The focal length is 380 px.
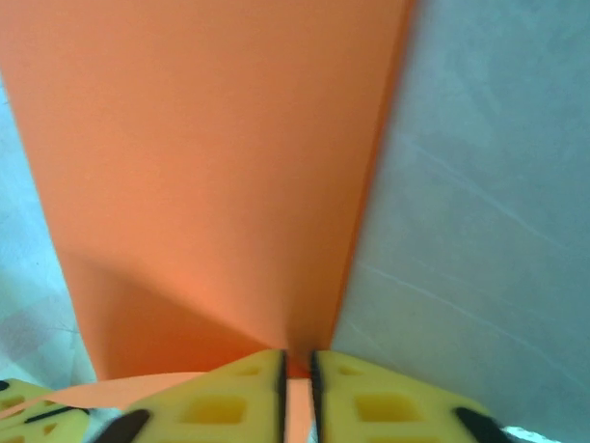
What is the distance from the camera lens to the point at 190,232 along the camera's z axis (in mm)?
95

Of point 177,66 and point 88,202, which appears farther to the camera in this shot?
point 88,202

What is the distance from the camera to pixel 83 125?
3.96 inches

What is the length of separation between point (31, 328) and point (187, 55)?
18.7 centimetres

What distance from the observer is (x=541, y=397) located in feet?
0.22

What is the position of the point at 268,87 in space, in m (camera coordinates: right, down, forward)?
(-0.005, -0.024, 0.068)

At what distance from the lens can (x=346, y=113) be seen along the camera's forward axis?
2.48 inches

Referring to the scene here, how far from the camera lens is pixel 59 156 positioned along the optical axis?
0.369ft

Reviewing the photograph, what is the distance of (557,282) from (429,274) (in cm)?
1.9

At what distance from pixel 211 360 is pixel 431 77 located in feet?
0.32

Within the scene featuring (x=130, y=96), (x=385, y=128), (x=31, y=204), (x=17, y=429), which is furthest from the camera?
(x=17, y=429)

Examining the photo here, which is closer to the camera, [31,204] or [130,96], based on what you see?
[130,96]

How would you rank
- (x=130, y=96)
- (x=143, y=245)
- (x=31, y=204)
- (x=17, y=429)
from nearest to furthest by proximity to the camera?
(x=130, y=96), (x=143, y=245), (x=31, y=204), (x=17, y=429)

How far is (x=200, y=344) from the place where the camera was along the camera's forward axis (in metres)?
0.11

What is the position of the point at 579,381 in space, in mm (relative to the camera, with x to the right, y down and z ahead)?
(47, 26, 62)

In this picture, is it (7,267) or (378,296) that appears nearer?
(378,296)

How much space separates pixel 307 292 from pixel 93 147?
0.07 meters

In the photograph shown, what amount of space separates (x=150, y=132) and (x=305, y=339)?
2.39 inches

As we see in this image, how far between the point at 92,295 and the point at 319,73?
0.12m

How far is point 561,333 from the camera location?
6.0 centimetres

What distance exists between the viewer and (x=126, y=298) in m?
0.12

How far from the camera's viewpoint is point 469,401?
67mm

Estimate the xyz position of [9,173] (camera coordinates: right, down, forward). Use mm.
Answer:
(-103, -17, 136)
